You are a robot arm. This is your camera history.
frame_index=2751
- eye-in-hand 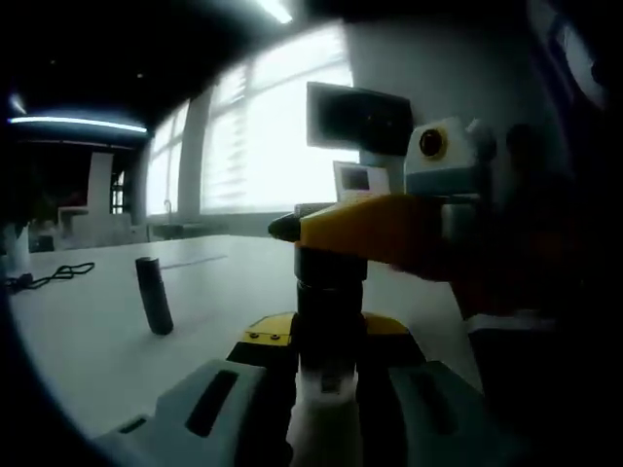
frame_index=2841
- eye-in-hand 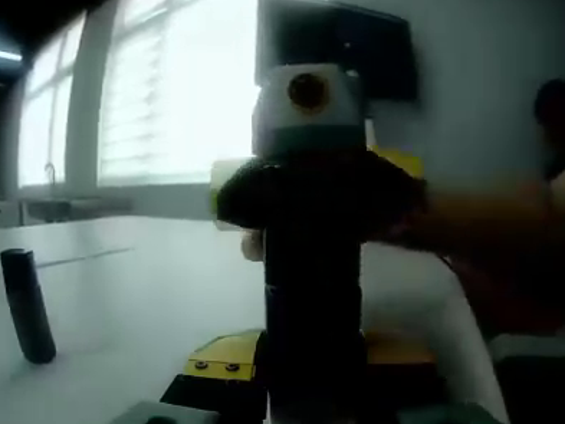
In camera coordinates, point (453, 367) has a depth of 6.8in.
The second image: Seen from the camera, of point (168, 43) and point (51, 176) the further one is point (51, 176).
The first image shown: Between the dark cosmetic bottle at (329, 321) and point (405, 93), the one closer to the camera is the dark cosmetic bottle at (329, 321).
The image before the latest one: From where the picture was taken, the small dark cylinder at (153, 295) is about 5.9in away.
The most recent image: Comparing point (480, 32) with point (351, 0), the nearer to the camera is point (480, 32).
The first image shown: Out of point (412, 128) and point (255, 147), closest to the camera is point (412, 128).
